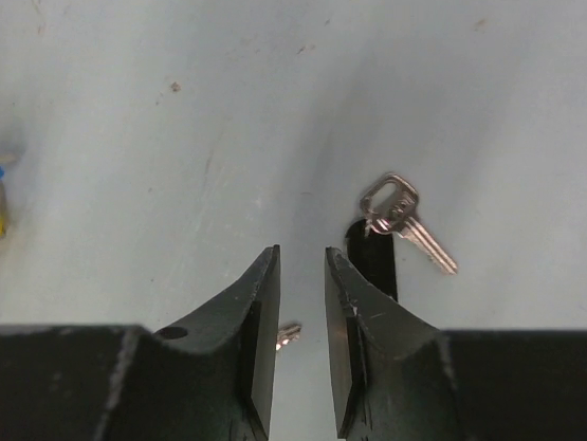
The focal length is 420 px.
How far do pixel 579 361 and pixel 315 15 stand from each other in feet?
0.57

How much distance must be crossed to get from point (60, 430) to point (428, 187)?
0.17 meters

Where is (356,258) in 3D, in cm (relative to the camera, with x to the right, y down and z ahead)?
(2.8, 1.7, 18.4)

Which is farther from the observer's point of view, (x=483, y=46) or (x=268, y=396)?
(x=483, y=46)

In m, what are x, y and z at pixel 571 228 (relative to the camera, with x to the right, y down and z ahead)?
(0.123, 0.004, 0.178)

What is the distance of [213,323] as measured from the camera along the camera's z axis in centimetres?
8.3

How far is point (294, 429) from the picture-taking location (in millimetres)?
199

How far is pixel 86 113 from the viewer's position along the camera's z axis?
188 mm

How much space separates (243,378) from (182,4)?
16.8cm

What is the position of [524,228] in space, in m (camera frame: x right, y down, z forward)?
(0.102, 0.004, 0.179)

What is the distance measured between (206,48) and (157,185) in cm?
6.5

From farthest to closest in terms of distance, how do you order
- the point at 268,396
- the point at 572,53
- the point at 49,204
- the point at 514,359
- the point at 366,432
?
1. the point at 49,204
2. the point at 572,53
3. the point at 268,396
4. the point at 366,432
5. the point at 514,359

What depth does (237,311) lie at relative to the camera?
90 millimetres

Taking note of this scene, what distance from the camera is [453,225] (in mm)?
182

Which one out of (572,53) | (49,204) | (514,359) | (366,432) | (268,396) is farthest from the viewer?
(49,204)

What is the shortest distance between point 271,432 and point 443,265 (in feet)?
0.37

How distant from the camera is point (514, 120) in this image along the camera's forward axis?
6.86 inches

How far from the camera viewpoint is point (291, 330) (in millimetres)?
192

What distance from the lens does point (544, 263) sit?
0.591 feet

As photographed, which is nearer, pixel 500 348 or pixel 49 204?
pixel 500 348

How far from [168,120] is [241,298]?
0.12m

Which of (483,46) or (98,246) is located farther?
(98,246)

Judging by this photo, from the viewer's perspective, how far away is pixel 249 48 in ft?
0.59
